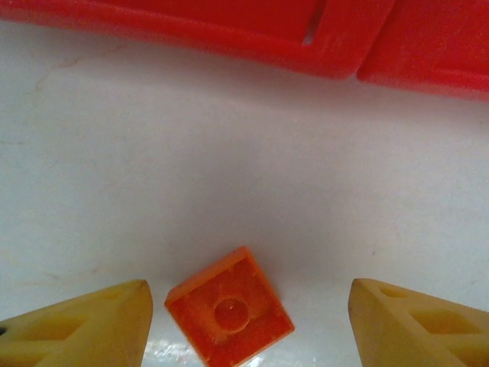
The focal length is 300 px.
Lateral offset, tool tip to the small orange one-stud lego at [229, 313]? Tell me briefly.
That's 7 mm to the left.
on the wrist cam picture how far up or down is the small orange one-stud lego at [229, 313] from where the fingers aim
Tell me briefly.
Approximately 10 mm down.
